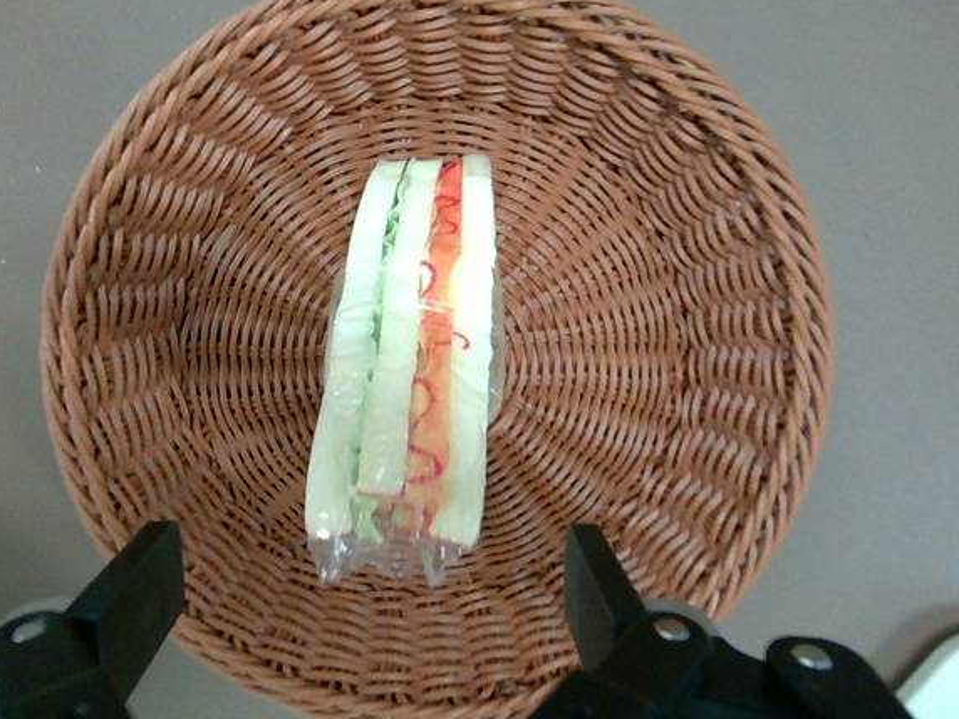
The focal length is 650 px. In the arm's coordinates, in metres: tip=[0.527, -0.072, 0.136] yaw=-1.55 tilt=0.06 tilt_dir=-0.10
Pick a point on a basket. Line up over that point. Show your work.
Basket: pixel (186, 250)
Where the gripper would land: (380, 524)
Error right in the picture ≈ -0.085 m
Error up in the picture ≈ 0.074 m
Picture right, in the arm's axes = (cos(yaw), sin(yaw)) = (cos(-1.55), sin(-1.55)) = (0.021, -1.000)
Picture up, in the arm's axes = (-sin(yaw), cos(yaw)) = (1.000, 0.021)
Move = error right × picture right + error up × picture up = -0.085 × (0.021, -1.000) + 0.074 × (1.000, 0.021) = (0.072, 0.087) m
Target = tip + move = (0.527, -0.072) + (0.072, 0.087) = (0.599, 0.015) m
Distance to move = √(0.072² + 0.087²) = 0.113 m
Lined up already (within 0.02 m)? 0.113 ≥ 0.02, so no
